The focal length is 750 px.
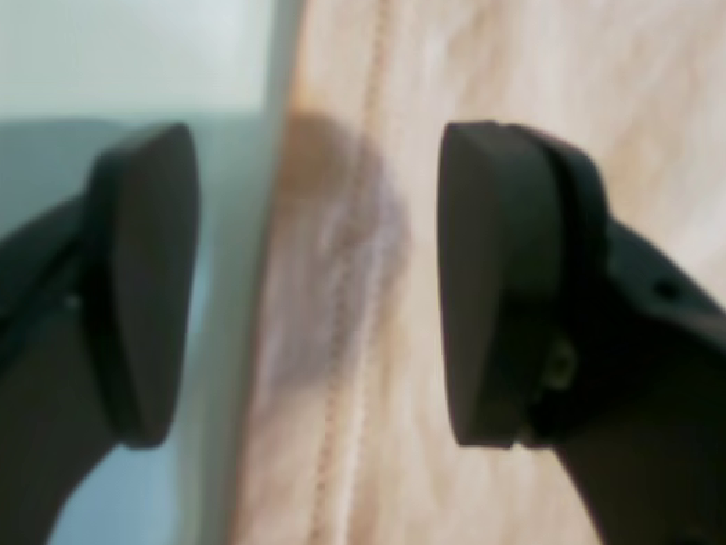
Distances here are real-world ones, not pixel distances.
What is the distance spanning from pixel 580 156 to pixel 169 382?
6.0cm

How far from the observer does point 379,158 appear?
0.13 meters

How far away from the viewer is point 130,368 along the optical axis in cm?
8.7

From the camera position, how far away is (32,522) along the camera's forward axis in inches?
3.26

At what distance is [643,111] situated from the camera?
5.62 inches

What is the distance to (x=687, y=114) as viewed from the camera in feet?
0.48

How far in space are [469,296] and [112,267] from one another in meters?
0.04

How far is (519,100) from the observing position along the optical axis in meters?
0.14

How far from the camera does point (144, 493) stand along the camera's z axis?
119 mm

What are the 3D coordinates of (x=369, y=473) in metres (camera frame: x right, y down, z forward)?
(0.001, 0.033, 0.127)

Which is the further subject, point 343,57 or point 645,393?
point 343,57

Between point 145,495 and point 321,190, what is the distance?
2.20 inches

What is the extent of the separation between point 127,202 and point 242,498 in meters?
0.06

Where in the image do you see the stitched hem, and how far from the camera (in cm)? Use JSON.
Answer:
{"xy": [357, 170], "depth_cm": 12.6}

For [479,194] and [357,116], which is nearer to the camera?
[479,194]

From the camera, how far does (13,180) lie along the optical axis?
11.2 cm

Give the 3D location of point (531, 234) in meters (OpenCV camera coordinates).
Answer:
(0.018, -0.004, 0.083)
